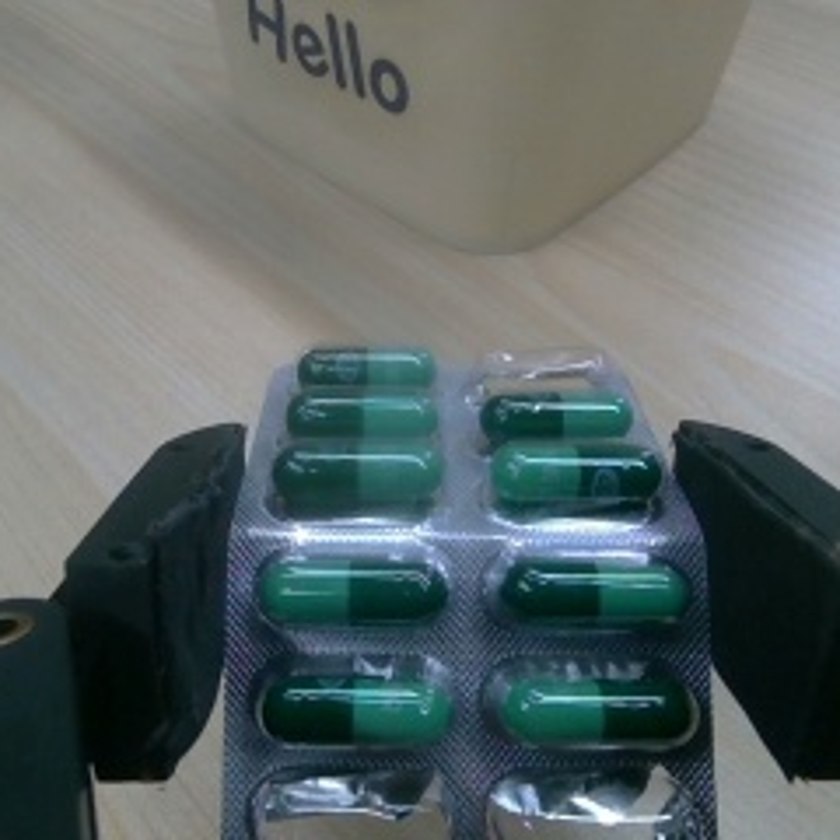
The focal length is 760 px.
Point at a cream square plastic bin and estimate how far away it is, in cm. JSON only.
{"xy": [523, 106], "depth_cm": 19.7}
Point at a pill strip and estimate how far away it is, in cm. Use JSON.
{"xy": [460, 579], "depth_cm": 7.7}
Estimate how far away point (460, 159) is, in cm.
21.4
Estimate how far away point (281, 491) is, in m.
0.082
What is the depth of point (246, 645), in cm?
7.8
